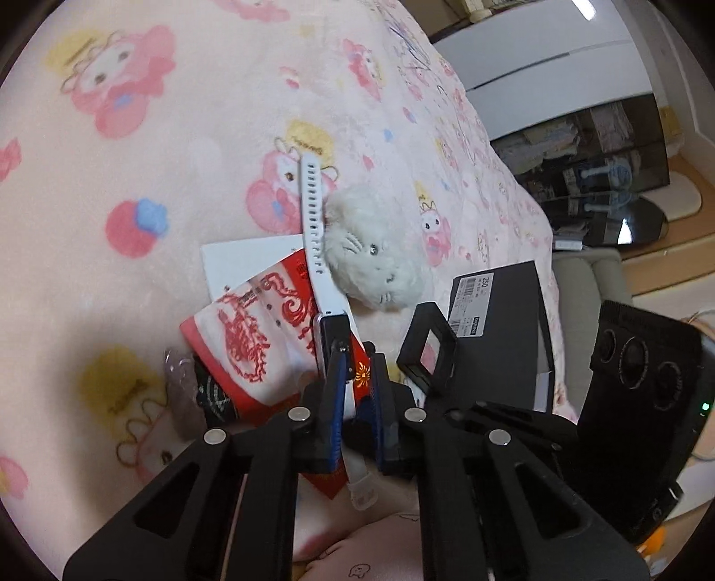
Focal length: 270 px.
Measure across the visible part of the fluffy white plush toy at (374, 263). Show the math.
Physical size ≈ 9.0 cm
Edges: (341, 189), (396, 310)
Apparent size = √((396 - 341)² + (310 - 189)²) = 133 px
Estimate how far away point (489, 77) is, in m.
1.169
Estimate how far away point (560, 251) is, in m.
1.266
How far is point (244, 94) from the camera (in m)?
0.133
